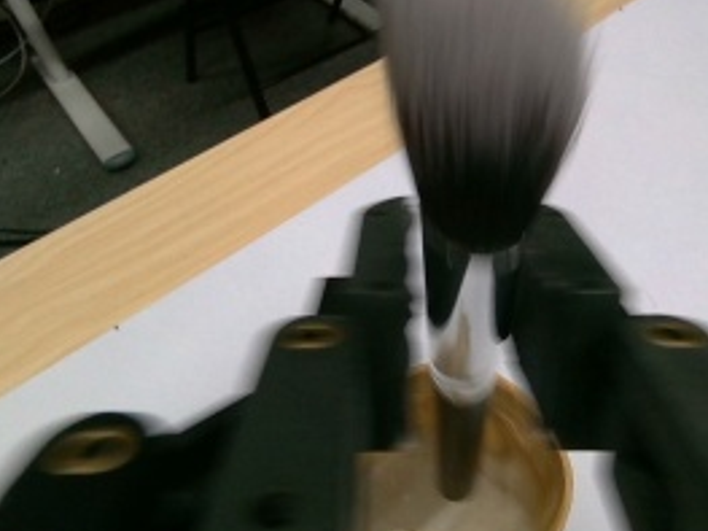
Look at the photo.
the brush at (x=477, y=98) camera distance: 6.9 centimetres.
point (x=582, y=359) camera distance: 7.6 centimetres.
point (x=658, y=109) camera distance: 35.2 centimetres.
